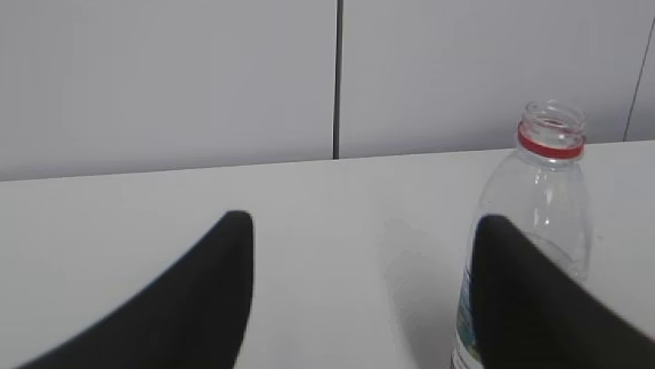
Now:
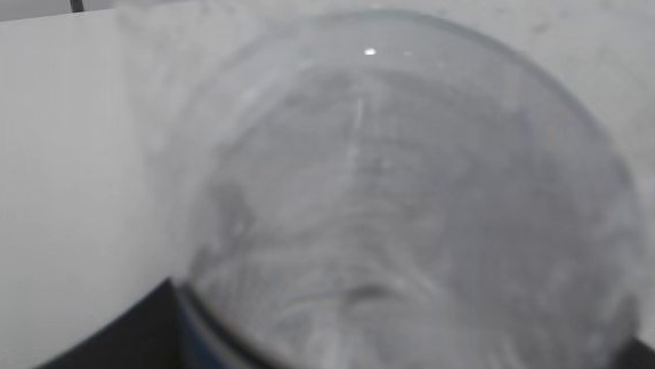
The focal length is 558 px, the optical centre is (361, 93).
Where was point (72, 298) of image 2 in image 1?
[394, 320]
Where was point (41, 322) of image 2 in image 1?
[385, 327]
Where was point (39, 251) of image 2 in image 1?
[379, 300]
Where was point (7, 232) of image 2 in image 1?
[365, 291]
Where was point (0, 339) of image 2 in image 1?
[371, 331]
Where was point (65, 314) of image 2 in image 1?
[393, 326]
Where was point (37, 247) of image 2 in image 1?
[377, 298]
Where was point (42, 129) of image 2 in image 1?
[369, 246]
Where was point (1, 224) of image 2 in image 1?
[362, 287]
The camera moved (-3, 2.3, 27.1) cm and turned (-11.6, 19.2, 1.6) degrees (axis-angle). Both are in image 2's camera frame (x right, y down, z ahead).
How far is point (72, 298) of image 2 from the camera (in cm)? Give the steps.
Same point in image 1: (394, 320)
Lens distortion: small
With the camera's turn undone = (394, 320) rotated by (11.6, -19.2, -1.6) degrees = (211, 203)
Shift in x = 211 - 72 = 139 px
Pixels from centre = 211 - 361 = -150 px
Depth = (focal length * move right - pixels from centre * move ahead) / shift = (558 * (-3) - (-150) * 27.1) / 139 = (-1674 - (-4065)) / 139 = 2391 / 139 = 17.2 cm
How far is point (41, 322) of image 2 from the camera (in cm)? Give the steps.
Same point in image 1: (385, 327)
Lens distortion: small
With the camera's turn undone = (385, 327) rotated by (11.6, -19.2, -1.6) degrees = (202, 211)
Shift in x = 202 - 41 = 161 px
Pixels from centre = 202 - 361 = -159 px
Depth = (focal length * move right - pixels from centre * move ahead) / shift = (558 * (-3) - (-159) * 27.1) / 161 = (-1674 - (-4308.9)) / 161 = 2634.9 / 161 = 16.4 cm
